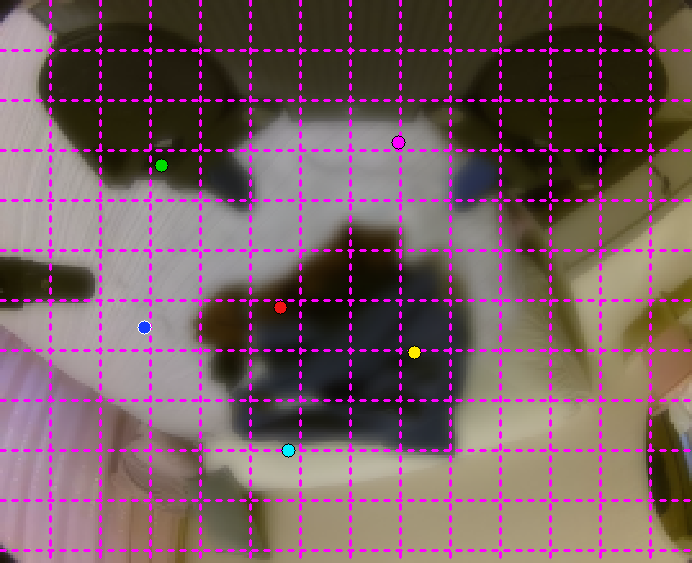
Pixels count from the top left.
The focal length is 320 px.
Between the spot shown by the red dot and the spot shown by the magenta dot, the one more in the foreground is the spot shown by the magenta dot.
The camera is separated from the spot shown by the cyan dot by 91.2cm.
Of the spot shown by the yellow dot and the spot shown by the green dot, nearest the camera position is the spot shown by the green dot.
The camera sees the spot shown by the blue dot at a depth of 68.2cm.
